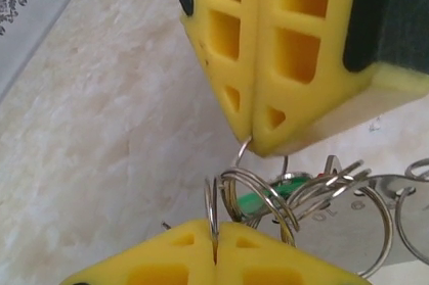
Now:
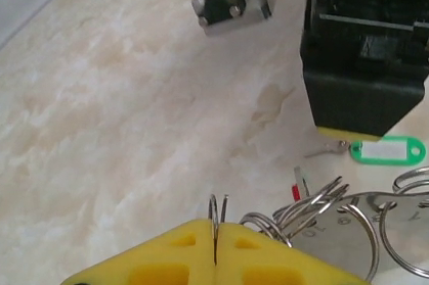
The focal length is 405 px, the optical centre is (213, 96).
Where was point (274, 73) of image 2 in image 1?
hidden
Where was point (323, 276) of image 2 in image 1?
on the gripper
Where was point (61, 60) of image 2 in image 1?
out of view
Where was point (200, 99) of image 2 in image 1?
out of view
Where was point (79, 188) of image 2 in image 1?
out of view
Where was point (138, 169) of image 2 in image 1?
out of view
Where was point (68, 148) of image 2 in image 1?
out of view
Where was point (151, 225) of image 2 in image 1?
out of view
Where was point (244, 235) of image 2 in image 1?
on the gripper
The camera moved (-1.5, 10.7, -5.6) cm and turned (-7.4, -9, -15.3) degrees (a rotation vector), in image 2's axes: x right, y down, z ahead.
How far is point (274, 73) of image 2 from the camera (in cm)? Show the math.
In image 1: hidden, so can't triangulate
Depth by eye ≈ 36.5 cm
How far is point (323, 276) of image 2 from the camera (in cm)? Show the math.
In image 1: it moves with the camera, so can't triangulate
Depth by eye ≈ 6.7 cm
